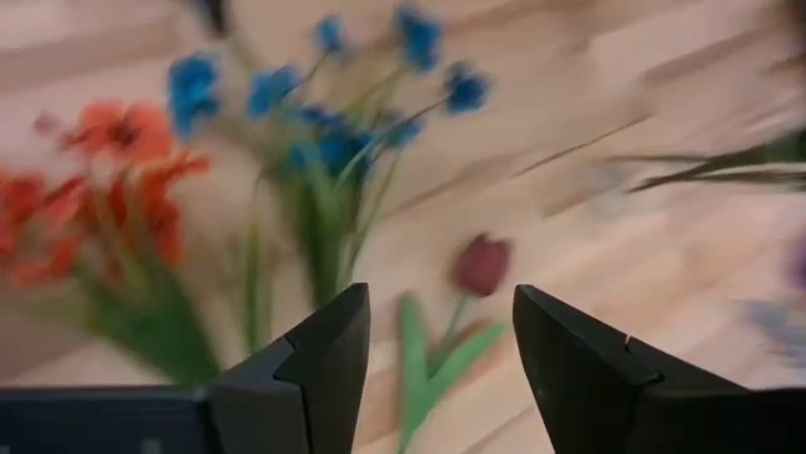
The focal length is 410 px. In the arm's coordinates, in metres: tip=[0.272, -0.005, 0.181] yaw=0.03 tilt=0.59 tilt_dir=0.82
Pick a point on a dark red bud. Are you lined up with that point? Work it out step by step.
Dark red bud: at (481, 265)
Going straight down, the gripper lands at: (302, 272)
Gap right in the image ≈ 0.153 m
Gap up in the image ≈ 0.003 m
Image right, in the arm's axes = (cos(yaw), sin(yaw)) = (cos(0.03), sin(0.03)) = (1.000, 0.030)
Image up, in the arm's axes = (-sin(yaw), cos(yaw)) = (-0.030, 1.000)
Move = gap right * image right + gap up * image up = 0.153 * (1.000, 0.030) + 0.003 * (-0.030, 1.000) = (0.153, 0.008) m
New position = tip + move = (0.272, -0.005) + (0.153, 0.008) = (0.425, 0.003) m
Length of the move = sqrt(0.153^2 + 0.008^2) = 0.153 m
Lined up (within 0.02 m)? 0.153 >= 0.02, so no
